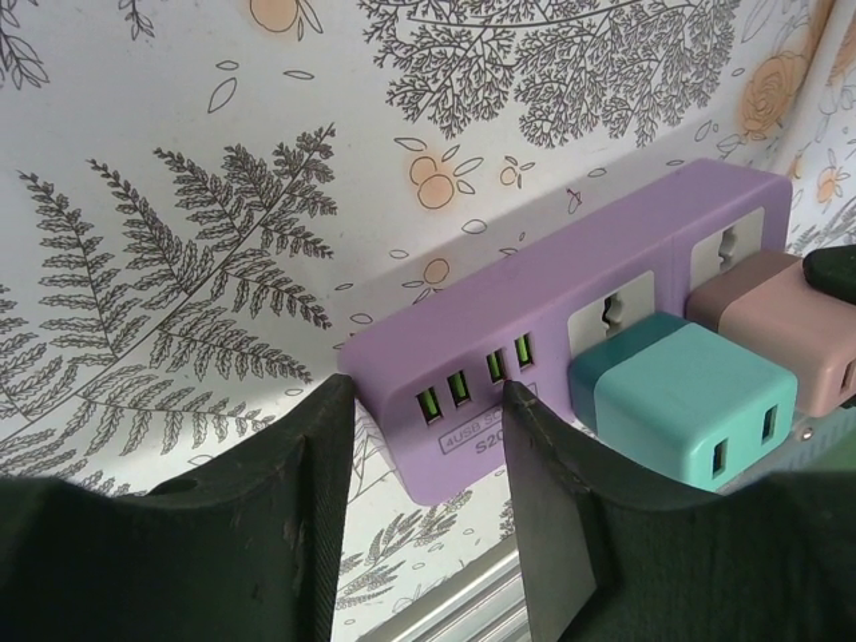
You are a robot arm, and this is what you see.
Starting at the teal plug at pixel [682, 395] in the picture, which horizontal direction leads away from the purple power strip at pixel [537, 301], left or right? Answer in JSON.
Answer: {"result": "right"}
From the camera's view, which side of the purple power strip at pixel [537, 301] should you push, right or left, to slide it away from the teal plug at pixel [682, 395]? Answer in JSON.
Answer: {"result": "right"}
